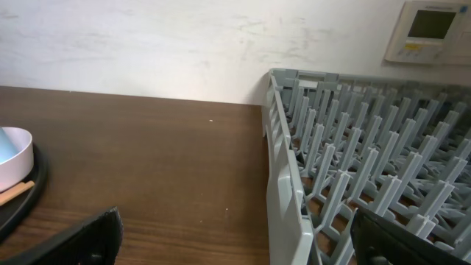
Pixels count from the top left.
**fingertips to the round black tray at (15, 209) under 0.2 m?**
nope

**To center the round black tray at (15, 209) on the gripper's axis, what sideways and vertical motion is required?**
left by 0.266 m, down by 0.135 m

